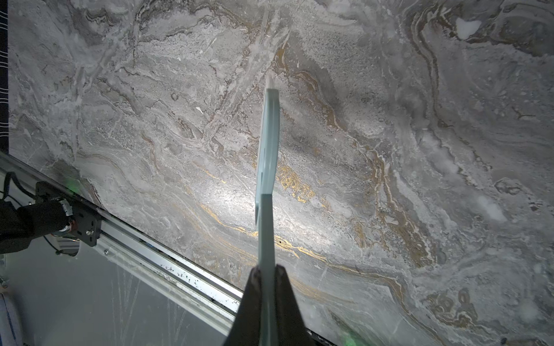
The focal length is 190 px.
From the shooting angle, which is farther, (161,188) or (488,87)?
(161,188)

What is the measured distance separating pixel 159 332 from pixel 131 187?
0.28 metres

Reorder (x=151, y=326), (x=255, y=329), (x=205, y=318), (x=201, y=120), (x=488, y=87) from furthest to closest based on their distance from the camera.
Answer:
(x=151, y=326)
(x=205, y=318)
(x=201, y=120)
(x=488, y=87)
(x=255, y=329)

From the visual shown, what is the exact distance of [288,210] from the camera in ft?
0.91

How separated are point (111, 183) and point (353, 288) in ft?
1.51

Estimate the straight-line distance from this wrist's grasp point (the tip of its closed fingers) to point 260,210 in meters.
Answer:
0.03

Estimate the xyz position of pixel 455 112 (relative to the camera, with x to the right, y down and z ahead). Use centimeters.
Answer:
(20.2, -5.6, 20.8)

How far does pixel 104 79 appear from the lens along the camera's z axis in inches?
14.01

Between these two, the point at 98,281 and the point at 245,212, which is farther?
the point at 98,281

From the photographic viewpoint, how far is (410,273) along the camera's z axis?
239mm

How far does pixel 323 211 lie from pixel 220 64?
0.25m

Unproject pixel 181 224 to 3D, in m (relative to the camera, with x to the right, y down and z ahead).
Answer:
(-0.151, 0.092, 0.342)

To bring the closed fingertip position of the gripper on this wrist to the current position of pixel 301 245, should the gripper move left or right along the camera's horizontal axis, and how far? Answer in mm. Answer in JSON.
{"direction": "right", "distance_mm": 51}

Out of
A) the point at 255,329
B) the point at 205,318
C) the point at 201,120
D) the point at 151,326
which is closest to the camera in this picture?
the point at 255,329

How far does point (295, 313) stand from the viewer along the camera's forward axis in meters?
0.07

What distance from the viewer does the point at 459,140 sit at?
0.21m

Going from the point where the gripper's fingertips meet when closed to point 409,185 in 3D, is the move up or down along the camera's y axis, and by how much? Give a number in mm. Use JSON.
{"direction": "up", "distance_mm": 32}

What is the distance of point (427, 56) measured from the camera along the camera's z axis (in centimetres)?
20.9

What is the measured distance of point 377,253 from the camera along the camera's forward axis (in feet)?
0.81

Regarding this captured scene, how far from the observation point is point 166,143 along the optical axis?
0.33 metres

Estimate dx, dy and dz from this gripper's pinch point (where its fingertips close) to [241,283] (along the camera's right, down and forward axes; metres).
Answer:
(-0.040, 0.126, 0.224)

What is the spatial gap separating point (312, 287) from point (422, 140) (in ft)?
0.75

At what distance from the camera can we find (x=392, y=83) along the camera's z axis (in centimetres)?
22.2

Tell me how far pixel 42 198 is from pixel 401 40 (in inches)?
28.00

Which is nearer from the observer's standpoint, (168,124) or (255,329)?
(255,329)

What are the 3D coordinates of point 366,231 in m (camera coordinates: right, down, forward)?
(0.128, 0.077, 0.250)

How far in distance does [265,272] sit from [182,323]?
392 mm
